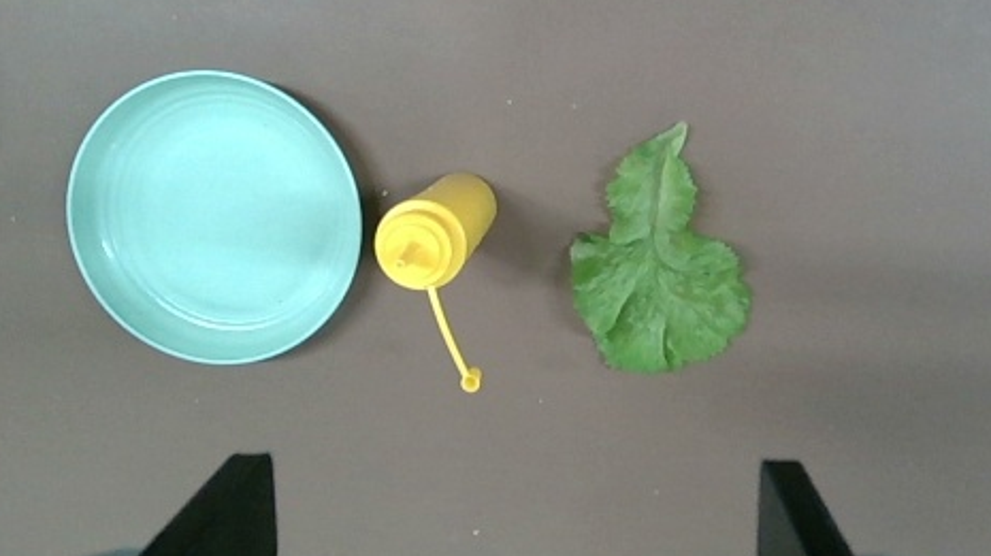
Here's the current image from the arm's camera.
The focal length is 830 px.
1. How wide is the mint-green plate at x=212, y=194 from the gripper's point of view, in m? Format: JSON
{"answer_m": 0.198}
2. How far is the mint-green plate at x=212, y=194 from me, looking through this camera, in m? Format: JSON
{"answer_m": 0.560}
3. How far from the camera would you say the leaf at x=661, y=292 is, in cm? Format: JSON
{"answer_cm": 55.9}
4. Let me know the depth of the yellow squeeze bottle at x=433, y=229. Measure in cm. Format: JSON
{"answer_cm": 41.4}
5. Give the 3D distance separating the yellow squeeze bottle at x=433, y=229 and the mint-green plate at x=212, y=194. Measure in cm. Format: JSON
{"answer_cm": 23.0}
